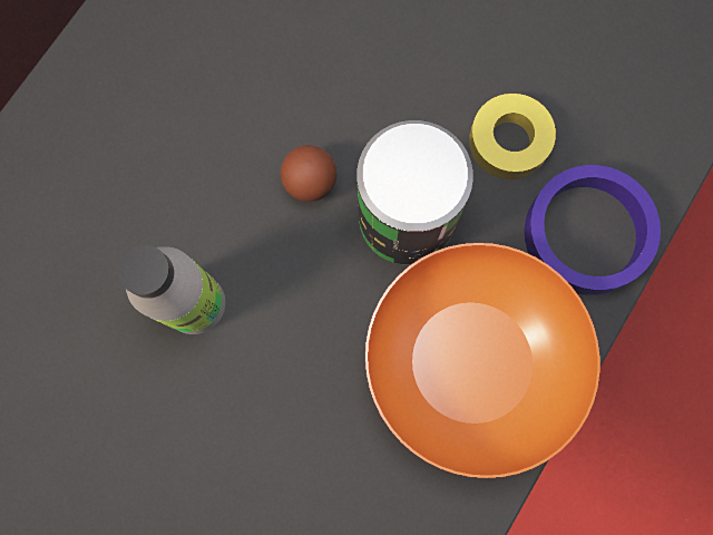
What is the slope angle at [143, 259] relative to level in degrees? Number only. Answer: 0
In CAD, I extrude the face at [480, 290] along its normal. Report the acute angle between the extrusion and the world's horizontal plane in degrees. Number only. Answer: 59
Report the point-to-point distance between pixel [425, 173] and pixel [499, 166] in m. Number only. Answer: 0.12
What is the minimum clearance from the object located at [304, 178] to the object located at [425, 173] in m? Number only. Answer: 0.02
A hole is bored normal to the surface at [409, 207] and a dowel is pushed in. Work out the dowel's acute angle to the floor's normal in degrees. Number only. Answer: 0
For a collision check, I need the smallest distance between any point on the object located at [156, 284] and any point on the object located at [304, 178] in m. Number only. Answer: 0.09
